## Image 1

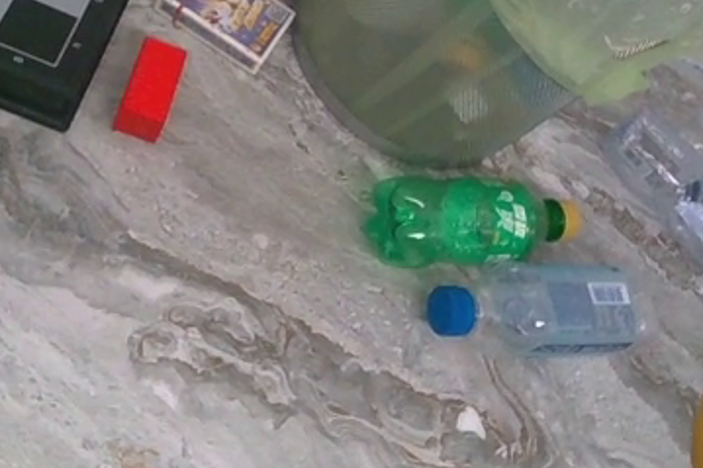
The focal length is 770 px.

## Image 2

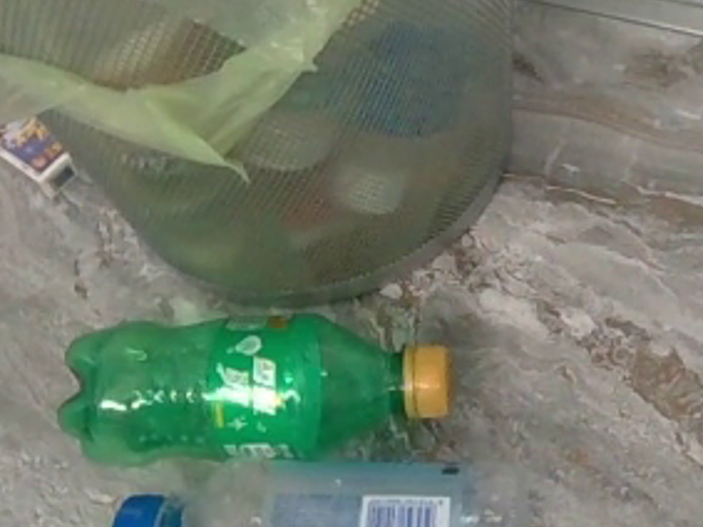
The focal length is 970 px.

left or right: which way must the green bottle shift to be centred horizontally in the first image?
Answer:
Left.
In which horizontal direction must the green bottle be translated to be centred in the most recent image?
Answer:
Right.
